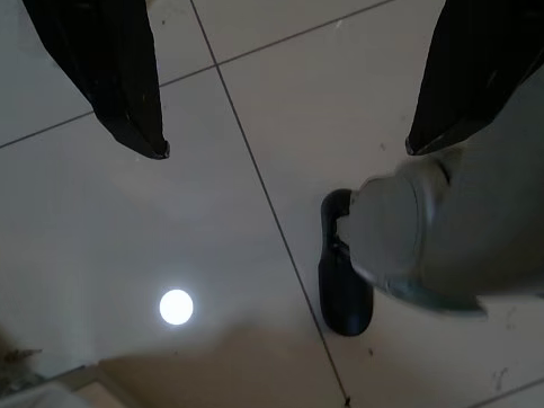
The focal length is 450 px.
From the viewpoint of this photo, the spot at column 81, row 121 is 25 inches away.
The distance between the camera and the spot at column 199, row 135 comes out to 24 inches.
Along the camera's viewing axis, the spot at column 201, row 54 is 25 inches out.
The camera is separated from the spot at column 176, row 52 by 25 inches.
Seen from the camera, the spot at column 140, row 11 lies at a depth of 3 inches.
